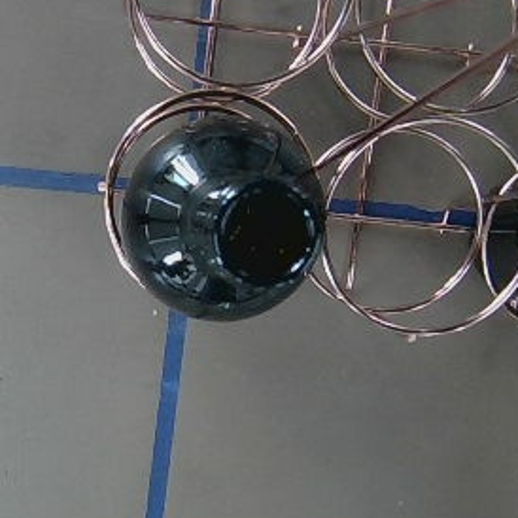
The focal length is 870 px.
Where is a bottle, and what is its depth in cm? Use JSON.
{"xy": [224, 201], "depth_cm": 20.9}
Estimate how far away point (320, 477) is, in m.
0.48
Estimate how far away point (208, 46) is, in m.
0.44
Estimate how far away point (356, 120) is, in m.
0.45
